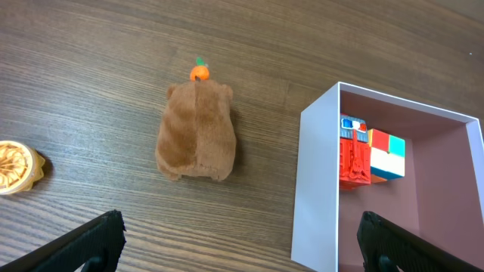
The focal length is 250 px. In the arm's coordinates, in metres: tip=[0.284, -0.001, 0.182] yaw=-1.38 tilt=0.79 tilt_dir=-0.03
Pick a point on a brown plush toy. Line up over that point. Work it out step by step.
Brown plush toy: at (195, 131)
Where the gripper would land: (203, 217)
Offset right in the picture ≈ -0.018 m
Offset up in the picture ≈ 0.073 m
Picture right, in the arm's axes = (cos(yaw), sin(yaw)) = (cos(-1.38), sin(-1.38)) = (0.190, -0.982)
Picture up, in the arm's axes = (-sin(yaw), cos(yaw)) = (0.982, 0.190)
Move = offset right × picture right + offset up × picture up = -0.018 × (0.190, -0.982) + 0.073 × (0.982, 0.190) = (0.068, 0.032) m
New position = tip + move = (0.284, -0.001) + (0.068, 0.032) = (0.352, 0.031) m
Distance to move = √(0.068² + 0.032²) = 0.075 m
Lined up to begin with (within 0.02 m)? 0.075 ≥ 0.02, so no
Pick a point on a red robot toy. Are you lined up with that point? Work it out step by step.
Red robot toy: at (352, 160)
Where the gripper would land: (203, 217)
Offset right in the picture ≈ 0.149 m
Offset up in the picture ≈ 0.060 m
Picture right, in the arm's axes = (cos(yaw), sin(yaw)) = (cos(-1.38), sin(-1.38)) = (0.190, -0.982)
Picture up, in the arm's axes = (-sin(yaw), cos(yaw)) = (0.982, 0.190)
Move = offset right × picture right + offset up × picture up = 0.149 × (0.190, -0.982) + 0.060 × (0.982, 0.190) = (0.087, -0.135) m
New position = tip + move = (0.284, -0.001) + (0.087, -0.135) = (0.371, -0.136) m
Distance to move = √(0.087² + (-0.135)²) = 0.161 m
Lined up (within 0.02 m)? 0.161 ≥ 0.02, so no
